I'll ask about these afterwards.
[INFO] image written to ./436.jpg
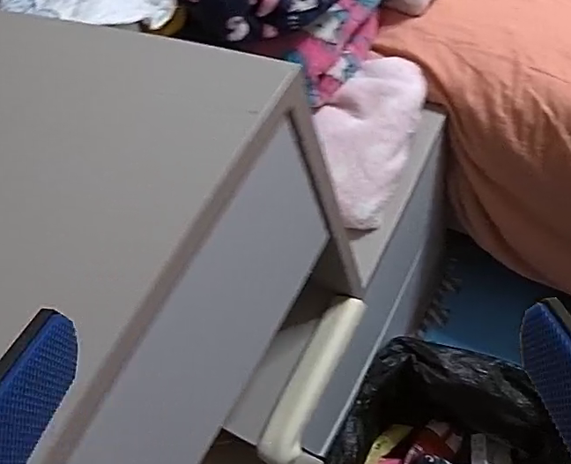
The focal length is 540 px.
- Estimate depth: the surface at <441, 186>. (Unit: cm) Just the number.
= 78
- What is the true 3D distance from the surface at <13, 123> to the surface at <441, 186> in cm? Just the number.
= 61
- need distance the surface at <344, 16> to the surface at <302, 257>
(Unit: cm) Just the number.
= 33
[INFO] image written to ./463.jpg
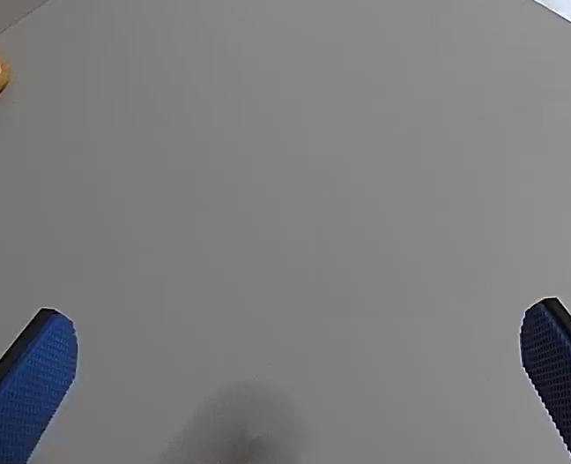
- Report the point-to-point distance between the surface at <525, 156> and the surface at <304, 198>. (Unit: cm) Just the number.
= 10
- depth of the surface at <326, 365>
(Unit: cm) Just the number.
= 20
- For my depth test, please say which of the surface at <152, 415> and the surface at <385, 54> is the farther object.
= surface at <385, 54>
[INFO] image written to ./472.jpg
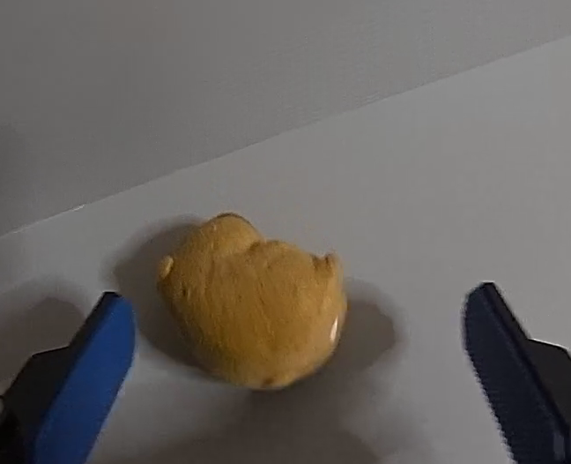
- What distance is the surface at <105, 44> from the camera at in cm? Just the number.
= 12
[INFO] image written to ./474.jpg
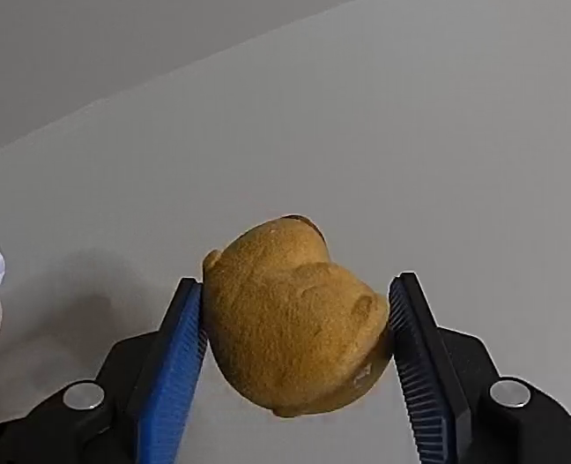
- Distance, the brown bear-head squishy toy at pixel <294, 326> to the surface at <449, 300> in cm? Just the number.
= 12
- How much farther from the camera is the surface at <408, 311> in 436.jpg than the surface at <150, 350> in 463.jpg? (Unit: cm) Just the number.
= 64
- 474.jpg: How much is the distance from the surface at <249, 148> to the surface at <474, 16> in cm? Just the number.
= 15
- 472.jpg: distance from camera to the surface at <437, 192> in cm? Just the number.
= 16
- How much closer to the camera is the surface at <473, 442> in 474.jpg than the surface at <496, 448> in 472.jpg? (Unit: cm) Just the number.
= 5
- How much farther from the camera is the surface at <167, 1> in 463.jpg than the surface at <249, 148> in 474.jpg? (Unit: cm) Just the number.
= 6
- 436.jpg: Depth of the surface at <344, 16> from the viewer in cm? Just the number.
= 59
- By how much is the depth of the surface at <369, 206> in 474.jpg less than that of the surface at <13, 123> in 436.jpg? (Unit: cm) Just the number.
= 11
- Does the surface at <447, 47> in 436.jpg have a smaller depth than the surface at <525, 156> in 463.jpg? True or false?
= False
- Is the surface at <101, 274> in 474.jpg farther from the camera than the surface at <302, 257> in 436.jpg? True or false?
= False
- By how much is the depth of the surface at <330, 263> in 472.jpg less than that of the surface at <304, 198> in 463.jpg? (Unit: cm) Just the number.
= 11
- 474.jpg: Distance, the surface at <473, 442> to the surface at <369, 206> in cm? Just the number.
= 16
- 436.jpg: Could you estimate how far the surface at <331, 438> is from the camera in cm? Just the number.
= 68
